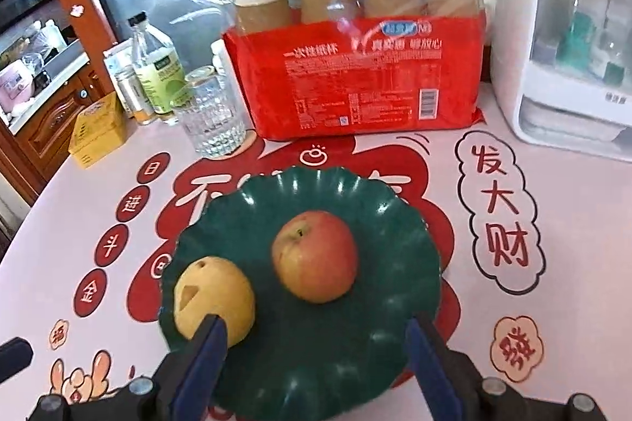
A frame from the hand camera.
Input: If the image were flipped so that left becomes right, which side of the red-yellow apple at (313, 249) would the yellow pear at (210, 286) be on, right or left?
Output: right
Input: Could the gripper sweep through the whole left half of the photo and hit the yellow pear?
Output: yes
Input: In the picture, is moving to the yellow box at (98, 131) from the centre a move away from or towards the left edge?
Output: towards
